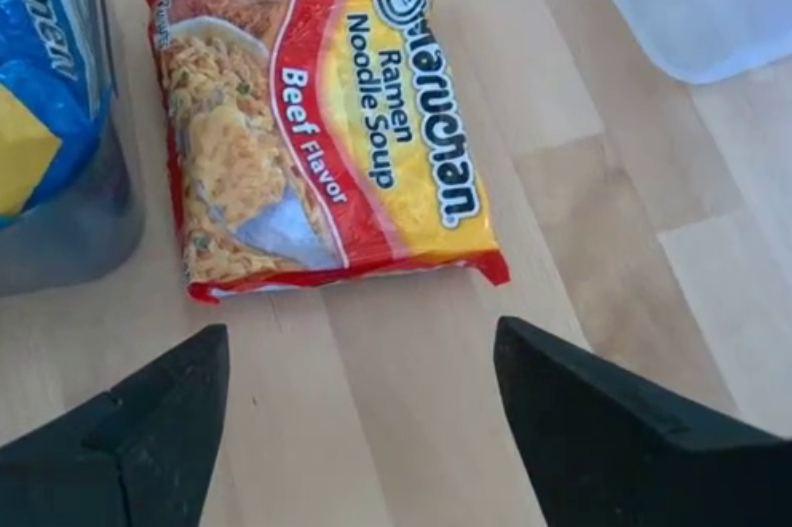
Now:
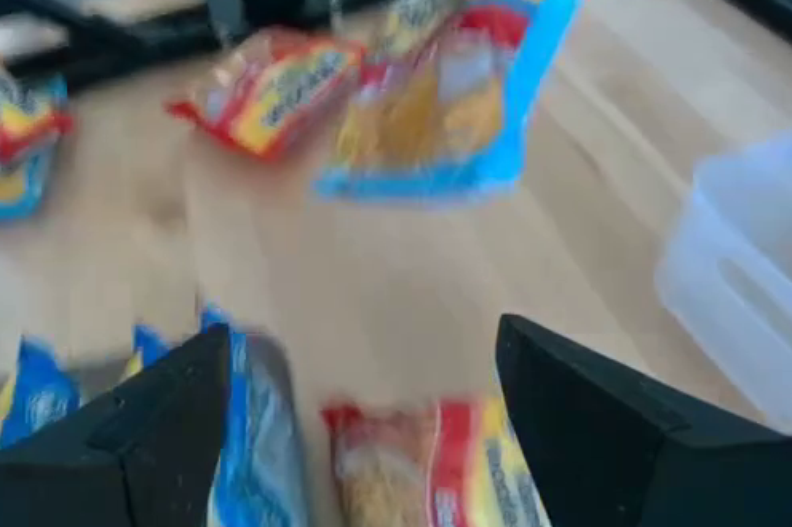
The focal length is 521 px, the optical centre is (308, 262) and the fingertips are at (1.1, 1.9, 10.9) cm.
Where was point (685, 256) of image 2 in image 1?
out of view
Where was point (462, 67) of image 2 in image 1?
out of view
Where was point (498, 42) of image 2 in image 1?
out of view
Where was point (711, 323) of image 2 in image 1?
out of view
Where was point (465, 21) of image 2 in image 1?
out of view
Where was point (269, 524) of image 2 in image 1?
out of view
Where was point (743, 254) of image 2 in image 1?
out of view
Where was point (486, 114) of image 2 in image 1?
out of view
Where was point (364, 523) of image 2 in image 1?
[188, 94]
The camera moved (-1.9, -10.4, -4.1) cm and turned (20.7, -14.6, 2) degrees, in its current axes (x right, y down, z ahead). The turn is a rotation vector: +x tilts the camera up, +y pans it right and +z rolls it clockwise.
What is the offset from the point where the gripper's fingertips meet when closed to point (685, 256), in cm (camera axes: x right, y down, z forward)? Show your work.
In image 1: out of view, so can't triangulate
Depth by eye ≈ 26.1 cm
Right of the camera ≈ 19.2 cm
Down from the camera ≈ -0.3 cm
From the fingertips = (right, down, depth) - fingertips = (19.2, -0.3, 26.1) - (1.1, 1.9, 10.9) = (18.1, -2.2, 15.2) cm
Is that point where the fingertips would close? no
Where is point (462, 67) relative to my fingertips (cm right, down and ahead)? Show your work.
In image 1: out of view, so can't triangulate
Depth by eye ≈ 19.0 cm
Right of the camera = (x - centre x) × depth / focal length = (462 - 308) × 19.0 / 521 = 5.6 cm
Down from the camera = (y - centre y) × depth / focal length = (67 - 262) × 19.0 / 521 = -7.1 cm
From the fingertips = (right, down, depth) - fingertips = (5.6, -7.1, 19.0) - (1.1, 1.9, 10.9) = (4.5, -9.0, 8.1) cm
Is that point where the fingertips would close? no
